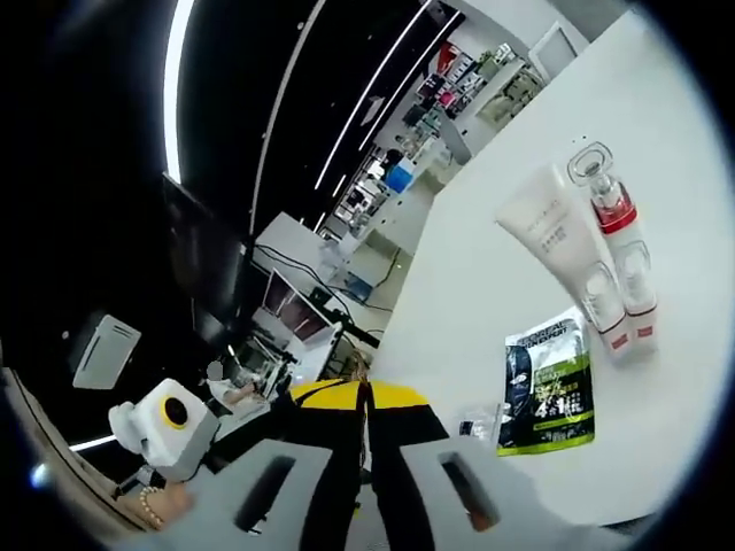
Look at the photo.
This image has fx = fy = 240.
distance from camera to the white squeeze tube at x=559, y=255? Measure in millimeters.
133 millimeters
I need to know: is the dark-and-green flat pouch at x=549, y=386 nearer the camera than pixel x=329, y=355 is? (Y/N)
Y
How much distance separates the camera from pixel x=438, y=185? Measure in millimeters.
2795 millimeters
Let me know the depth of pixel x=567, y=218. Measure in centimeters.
11.9 centimeters
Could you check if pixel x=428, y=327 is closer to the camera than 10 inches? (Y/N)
N
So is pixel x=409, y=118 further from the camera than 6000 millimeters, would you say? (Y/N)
N
